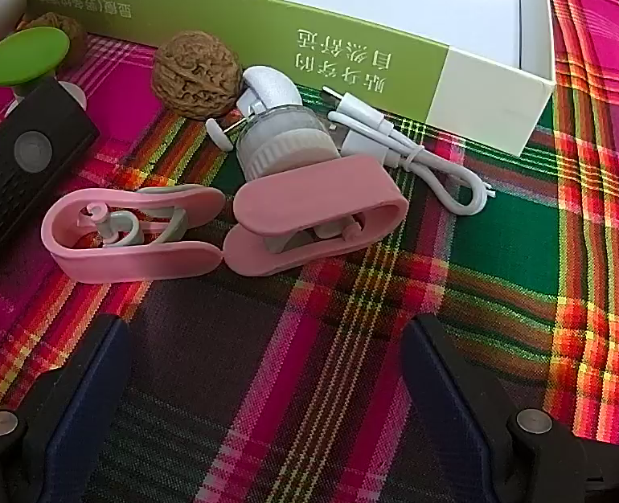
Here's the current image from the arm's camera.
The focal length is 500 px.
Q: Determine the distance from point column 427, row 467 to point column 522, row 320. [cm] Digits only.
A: 5.1
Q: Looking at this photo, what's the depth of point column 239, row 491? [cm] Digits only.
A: 10.6
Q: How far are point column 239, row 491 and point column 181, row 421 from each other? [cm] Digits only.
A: 2.2
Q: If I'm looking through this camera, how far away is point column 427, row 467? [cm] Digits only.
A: 11.2
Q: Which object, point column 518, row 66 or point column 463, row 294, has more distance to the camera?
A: point column 518, row 66
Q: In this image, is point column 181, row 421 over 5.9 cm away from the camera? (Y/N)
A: Y
